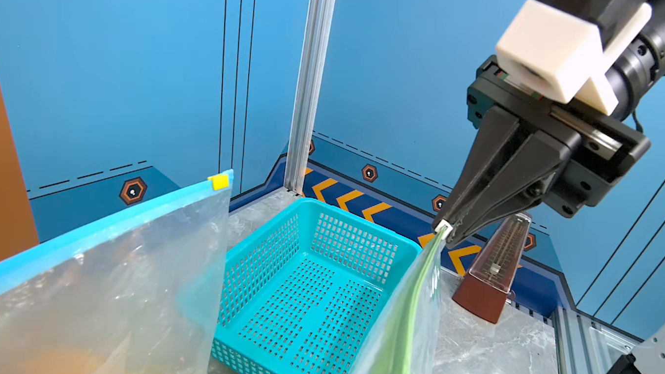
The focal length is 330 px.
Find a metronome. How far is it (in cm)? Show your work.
Position in the image: (494, 271)
Opposite edges: (472, 313), (529, 217)
Apparent size = √((529 - 472)² + (313 - 217)²) = 112 px
Real size ≈ 20.6 cm
Depth = focal length · real size / apparent size = 330 · 20.6 / 112 = 60.7 cm
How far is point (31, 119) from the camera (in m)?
0.39
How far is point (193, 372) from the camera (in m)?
0.28
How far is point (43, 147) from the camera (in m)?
0.41
